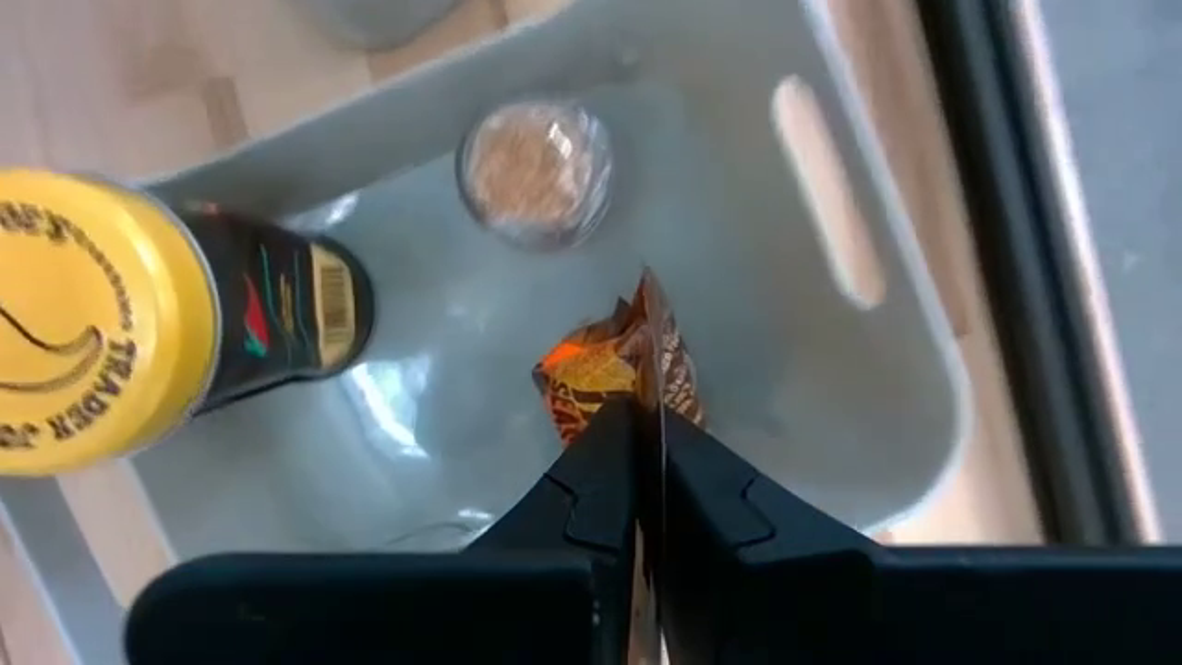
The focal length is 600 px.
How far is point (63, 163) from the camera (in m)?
0.198
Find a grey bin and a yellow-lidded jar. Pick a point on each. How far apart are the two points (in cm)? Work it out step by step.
Grey bin: at (379, 459), depth ≈ 20.4 cm
Yellow-lidded jar: at (108, 298), depth ≈ 9.2 cm
Offset across the image ≈ 4.9 cm
Depth offset = 20.4 - 9.2 = 11.2 cm
Distance = sqrt(offset across the image^2 + depth offset^2) = sqrt(4.9^2 + 11.2^2) = 12.2 cm
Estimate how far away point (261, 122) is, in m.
0.200
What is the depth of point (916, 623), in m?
0.035
